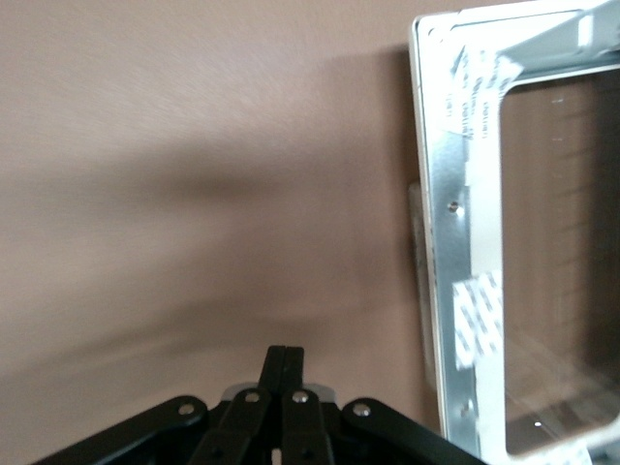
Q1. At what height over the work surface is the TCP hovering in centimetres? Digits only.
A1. 5.1

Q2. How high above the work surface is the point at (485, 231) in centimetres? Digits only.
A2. 3.4

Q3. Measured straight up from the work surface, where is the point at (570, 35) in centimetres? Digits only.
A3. 3.7

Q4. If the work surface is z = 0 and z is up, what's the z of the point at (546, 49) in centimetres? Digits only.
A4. 3.7

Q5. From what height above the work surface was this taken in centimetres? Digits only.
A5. 18.8

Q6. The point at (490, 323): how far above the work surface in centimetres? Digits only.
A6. 3.4

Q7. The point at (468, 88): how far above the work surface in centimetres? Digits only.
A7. 3.4

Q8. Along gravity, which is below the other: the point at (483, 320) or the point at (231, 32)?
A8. point at (231, 32)

